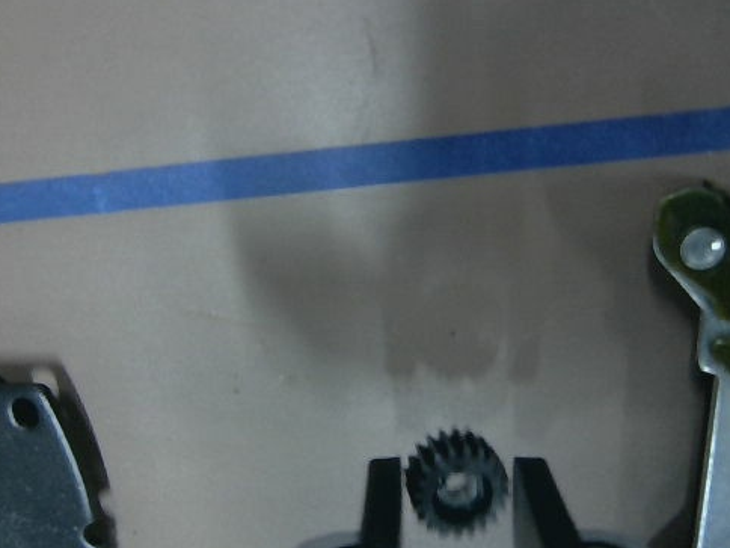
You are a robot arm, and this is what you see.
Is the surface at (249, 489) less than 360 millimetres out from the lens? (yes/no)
yes

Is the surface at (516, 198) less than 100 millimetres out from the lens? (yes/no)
no

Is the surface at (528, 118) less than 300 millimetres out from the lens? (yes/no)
yes

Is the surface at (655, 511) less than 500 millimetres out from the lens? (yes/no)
yes

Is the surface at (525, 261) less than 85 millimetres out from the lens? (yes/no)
no

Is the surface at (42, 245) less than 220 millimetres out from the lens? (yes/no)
yes

